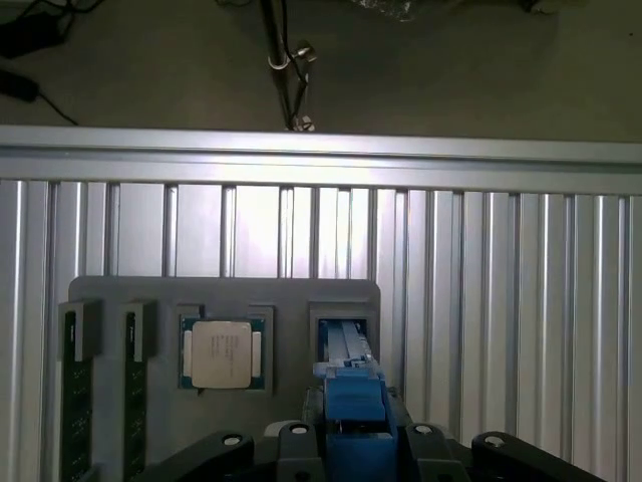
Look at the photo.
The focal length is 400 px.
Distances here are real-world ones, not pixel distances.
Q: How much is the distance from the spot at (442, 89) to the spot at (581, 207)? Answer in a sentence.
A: The straight-line distance between the spot at (442, 89) and the spot at (581, 207) is 95.6 centimeters.
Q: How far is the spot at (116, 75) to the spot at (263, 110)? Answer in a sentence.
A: Taking depth into account, the spot at (116, 75) and the spot at (263, 110) are 41.8 centimeters apart.
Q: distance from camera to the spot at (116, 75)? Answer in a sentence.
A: Seen from the camera, the spot at (116, 75) lies at a depth of 108.9 centimeters.
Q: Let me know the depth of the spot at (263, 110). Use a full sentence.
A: The camera's distance to the spot at (263, 110) comes out to 110.5 centimeters.
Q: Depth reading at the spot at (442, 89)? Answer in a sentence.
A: The estimated depth of the spot at (442, 89) from the camera is 112.4 centimeters.
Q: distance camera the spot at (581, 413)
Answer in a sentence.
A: The photo places the spot at (581, 413) at a depth of 27.5 centimeters.
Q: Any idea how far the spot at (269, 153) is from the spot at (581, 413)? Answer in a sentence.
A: A straight line from the spot at (269, 153) to the spot at (581, 413) would be 28.4 centimeters long.
